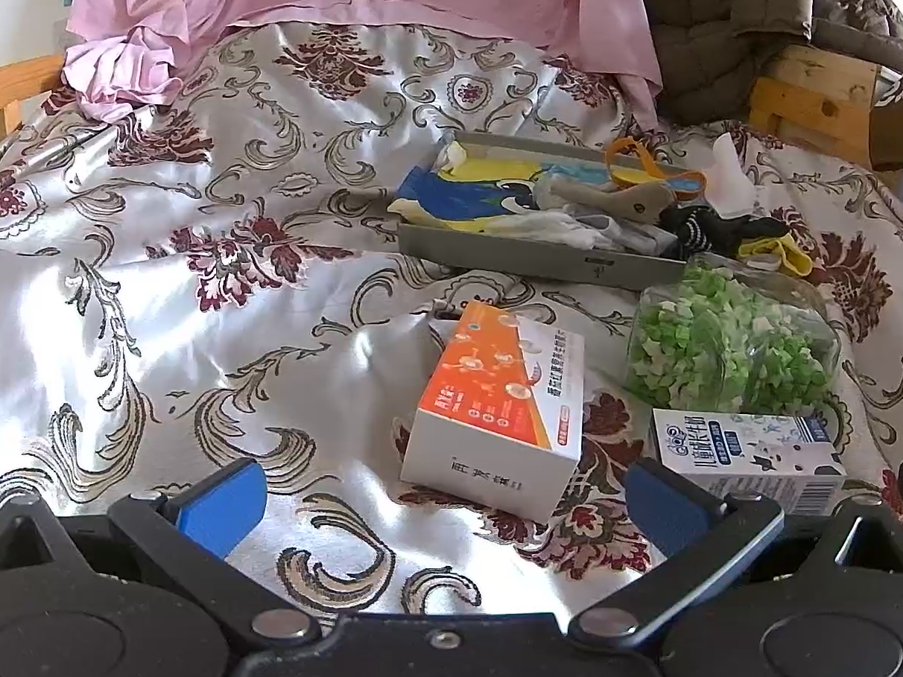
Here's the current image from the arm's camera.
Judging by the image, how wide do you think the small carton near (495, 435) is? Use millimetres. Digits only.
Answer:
75
